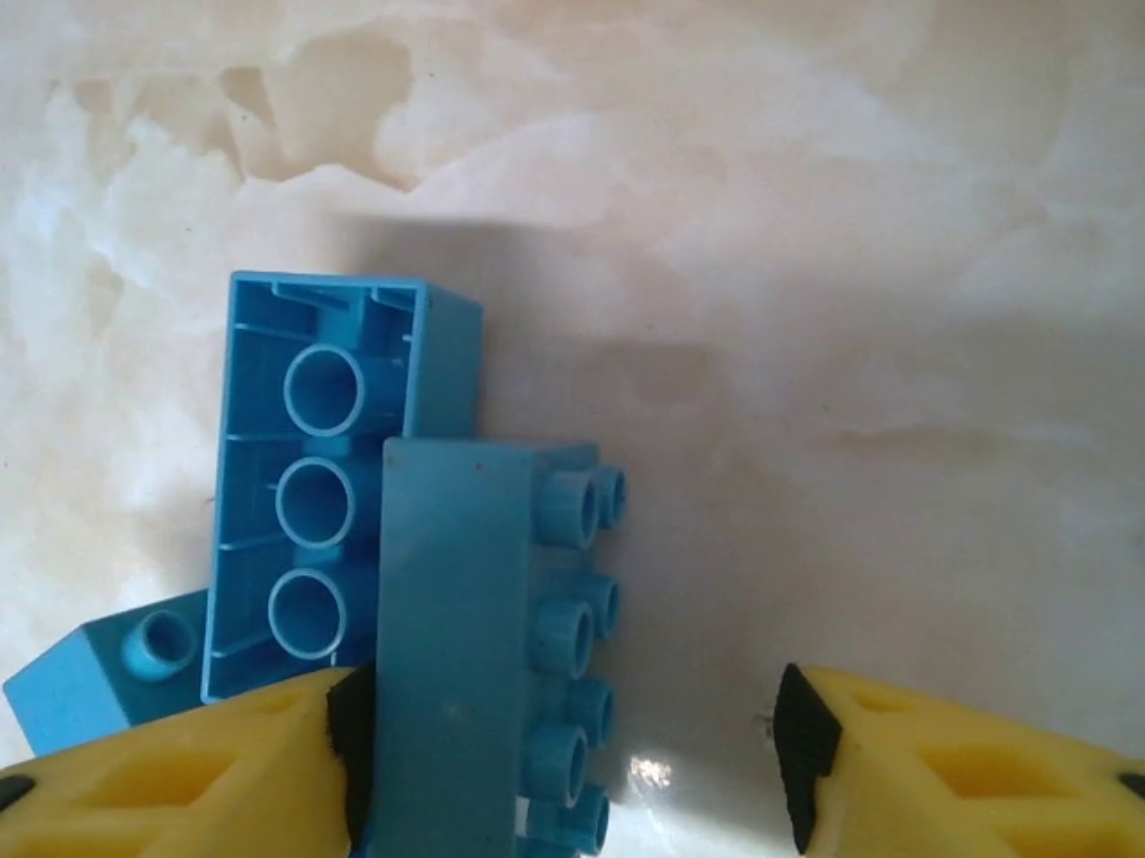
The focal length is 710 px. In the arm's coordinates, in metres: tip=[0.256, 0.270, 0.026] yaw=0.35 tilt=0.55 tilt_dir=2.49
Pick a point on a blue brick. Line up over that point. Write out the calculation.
Blue brick: pixel (457, 646)
Going straight down, the gripper lands at: (577, 702)
Offset right in the image ≈ -0.010 m
Offset up in the image ≈ 0.011 m
Image right, in the arm's axes = (cos(yaw), sin(yaw)) = (cos(0.35), sin(0.35)) = (0.939, 0.343)
Image up, in the arm's axes = (-sin(yaw), cos(yaw)) = (-0.343, 0.939)
Move = offset right · image right + offset up · image up = -0.010 · (0.939, 0.343) + 0.011 · (-0.343, 0.939) = (-0.013, 0.007) m
Goal = tip + move = (0.256, 0.270) + (-0.013, 0.007) = (0.243, 0.277) m
Distance to move = √((-0.013)² + 0.007²) = 0.015 m
Lined up before moving (within 0.02 m)? 0.015 < 0.02, so yes
